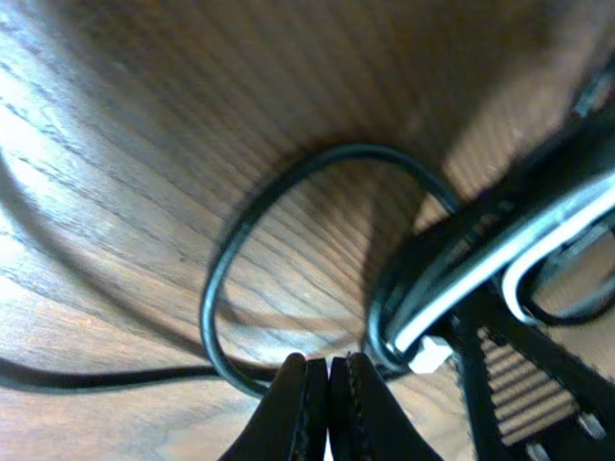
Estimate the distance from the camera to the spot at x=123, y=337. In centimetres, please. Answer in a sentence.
From the viewpoint of this photo, the spot at x=123, y=337 is 12.0 cm away.
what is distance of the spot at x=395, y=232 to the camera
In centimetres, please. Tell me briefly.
The spot at x=395, y=232 is at a depth of 13.9 cm.
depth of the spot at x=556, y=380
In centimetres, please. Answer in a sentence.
Judging by eye, the spot at x=556, y=380 is 14.5 cm from the camera.
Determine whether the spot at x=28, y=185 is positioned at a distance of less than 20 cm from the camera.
yep
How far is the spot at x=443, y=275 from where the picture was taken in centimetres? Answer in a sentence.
The range from the camera to the spot at x=443, y=275 is 12.3 cm.
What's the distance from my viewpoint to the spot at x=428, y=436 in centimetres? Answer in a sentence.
From where the picture was taken, the spot at x=428, y=436 is about 31.2 cm away.
